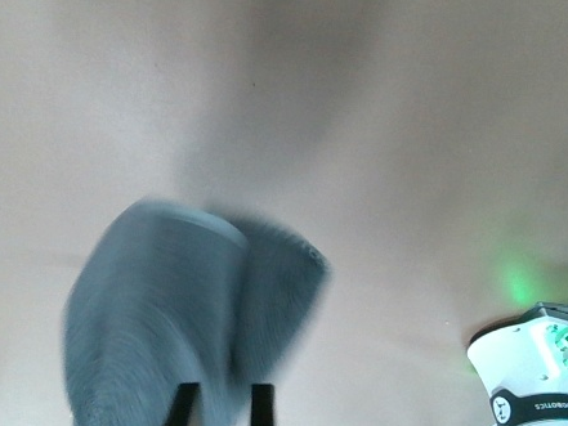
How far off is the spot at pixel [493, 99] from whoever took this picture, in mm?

It's 473 mm away.

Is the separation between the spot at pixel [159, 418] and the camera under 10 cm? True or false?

false

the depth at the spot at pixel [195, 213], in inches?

The spot at pixel [195, 213] sits about 10.1 in away.

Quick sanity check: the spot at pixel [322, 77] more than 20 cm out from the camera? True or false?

true

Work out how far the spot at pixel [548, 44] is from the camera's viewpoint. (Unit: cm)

That's 43.5 cm.

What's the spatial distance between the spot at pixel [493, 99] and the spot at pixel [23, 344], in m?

Somewhere around 0.741 m.

